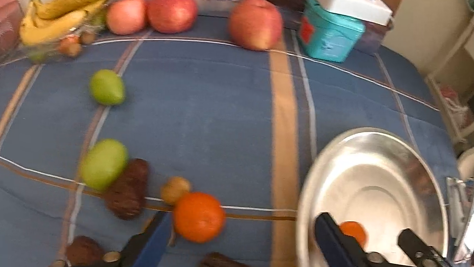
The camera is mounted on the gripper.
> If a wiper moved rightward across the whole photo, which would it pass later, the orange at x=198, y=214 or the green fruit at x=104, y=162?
the orange
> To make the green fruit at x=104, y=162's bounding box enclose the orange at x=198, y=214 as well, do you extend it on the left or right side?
right
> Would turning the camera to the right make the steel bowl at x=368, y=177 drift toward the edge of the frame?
no
